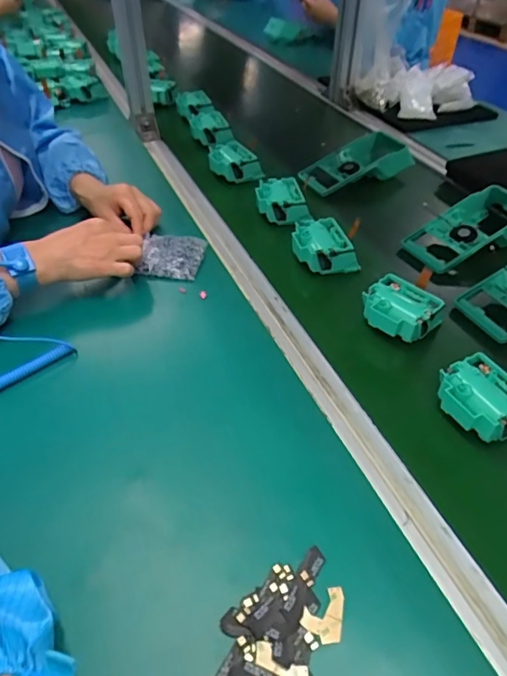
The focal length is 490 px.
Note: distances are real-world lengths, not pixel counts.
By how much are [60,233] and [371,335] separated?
1.242ft

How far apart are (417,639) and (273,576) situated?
4.09 inches

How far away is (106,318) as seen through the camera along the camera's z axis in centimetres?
57.8

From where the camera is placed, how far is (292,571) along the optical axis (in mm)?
357

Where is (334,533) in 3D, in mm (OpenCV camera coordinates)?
(63, 152, 379)

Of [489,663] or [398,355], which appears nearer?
[489,663]

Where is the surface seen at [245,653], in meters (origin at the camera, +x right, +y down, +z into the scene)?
(-0.005, 0.208, 0.320)

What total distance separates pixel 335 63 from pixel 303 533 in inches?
43.30

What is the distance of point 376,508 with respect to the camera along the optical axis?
0.395m

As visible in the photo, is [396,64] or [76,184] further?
[396,64]

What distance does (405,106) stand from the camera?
107.3 centimetres

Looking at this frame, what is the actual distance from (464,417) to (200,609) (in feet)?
0.912

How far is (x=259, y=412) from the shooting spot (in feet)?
1.569

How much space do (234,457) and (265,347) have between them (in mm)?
137

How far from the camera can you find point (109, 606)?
1.114 feet

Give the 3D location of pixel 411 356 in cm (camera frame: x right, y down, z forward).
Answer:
(17.9, 2.1, 55.1)

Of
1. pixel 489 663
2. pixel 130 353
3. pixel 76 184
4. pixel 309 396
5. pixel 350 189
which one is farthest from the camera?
pixel 350 189

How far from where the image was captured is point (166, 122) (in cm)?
111.3

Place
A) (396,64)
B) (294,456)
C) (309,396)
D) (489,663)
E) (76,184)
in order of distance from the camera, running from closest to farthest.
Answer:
(489,663) < (294,456) < (309,396) < (76,184) < (396,64)

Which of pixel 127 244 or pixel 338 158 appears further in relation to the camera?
pixel 338 158

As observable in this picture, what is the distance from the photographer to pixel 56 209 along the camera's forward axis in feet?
2.442

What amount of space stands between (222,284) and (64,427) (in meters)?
0.257

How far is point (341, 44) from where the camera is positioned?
1085mm
